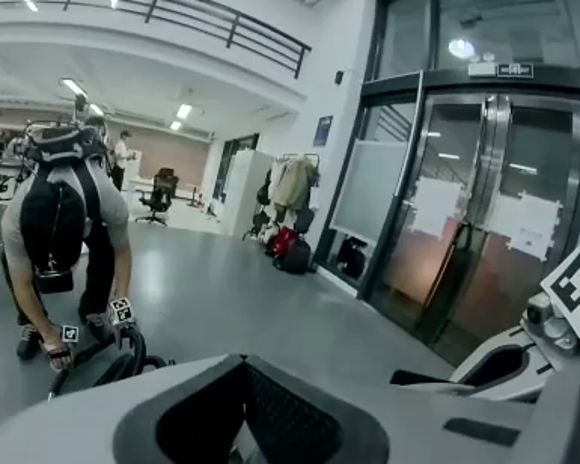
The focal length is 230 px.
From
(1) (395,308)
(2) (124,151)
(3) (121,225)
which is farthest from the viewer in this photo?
(2) (124,151)

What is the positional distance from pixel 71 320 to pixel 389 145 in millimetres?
3517

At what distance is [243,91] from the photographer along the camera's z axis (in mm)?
3384

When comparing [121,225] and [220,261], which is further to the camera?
[220,261]

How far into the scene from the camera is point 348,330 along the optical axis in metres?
1.924

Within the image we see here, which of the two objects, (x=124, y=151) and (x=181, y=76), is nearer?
(x=181, y=76)

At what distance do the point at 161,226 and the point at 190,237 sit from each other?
1.931 feet

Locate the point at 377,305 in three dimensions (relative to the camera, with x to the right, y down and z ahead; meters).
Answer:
(1.045, 0.839, 2.597)

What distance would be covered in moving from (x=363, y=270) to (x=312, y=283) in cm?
69.0

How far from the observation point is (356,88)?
10.046 feet

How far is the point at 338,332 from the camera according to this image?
184.3 cm

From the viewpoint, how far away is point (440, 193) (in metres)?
2.215

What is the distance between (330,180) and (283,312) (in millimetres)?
2057

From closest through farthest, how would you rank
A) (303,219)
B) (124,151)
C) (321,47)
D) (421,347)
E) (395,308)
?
(421,347)
(395,308)
(303,219)
(321,47)
(124,151)

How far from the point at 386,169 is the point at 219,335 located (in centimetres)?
263.4

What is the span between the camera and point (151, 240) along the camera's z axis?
248.4 cm

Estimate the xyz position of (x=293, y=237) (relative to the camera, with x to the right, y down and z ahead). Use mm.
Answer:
(43, 70, 3093)

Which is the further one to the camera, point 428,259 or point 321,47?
point 321,47

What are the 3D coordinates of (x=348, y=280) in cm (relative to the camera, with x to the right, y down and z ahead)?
(77.4, 62.8, 295.2)

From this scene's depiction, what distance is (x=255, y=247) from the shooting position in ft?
11.917

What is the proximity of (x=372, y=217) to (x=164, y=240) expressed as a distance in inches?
105.20

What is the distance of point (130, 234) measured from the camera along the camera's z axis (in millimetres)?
2452

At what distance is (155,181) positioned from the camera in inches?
143.73
